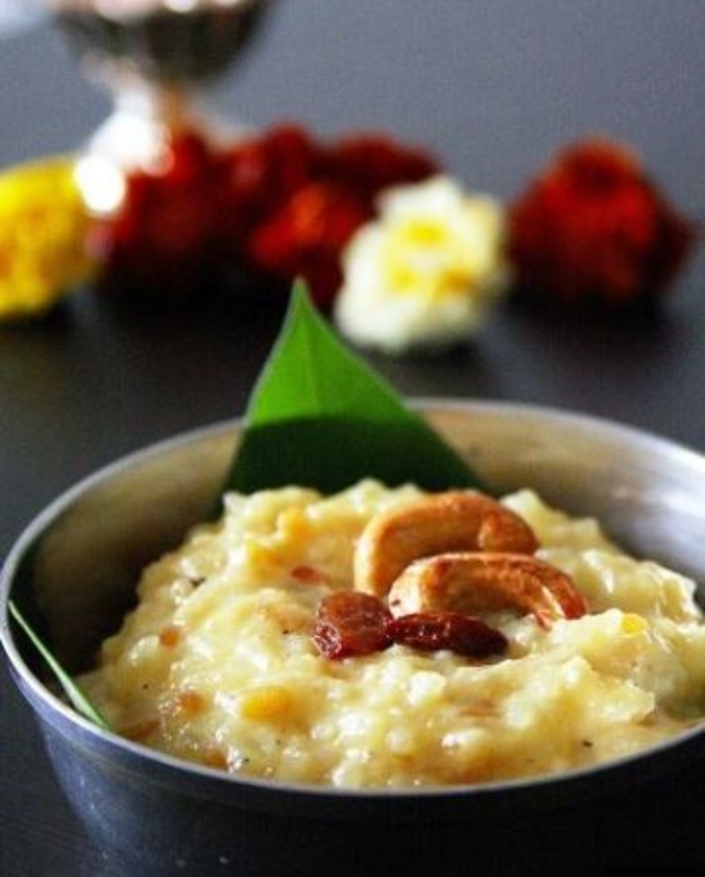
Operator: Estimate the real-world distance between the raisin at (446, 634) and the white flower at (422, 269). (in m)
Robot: Approx. 0.160 m.
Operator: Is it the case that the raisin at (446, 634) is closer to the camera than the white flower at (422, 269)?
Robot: Yes.
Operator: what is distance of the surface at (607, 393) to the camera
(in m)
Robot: Approx. 0.514 m.
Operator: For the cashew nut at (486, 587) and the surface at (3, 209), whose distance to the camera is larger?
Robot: The surface at (3, 209).
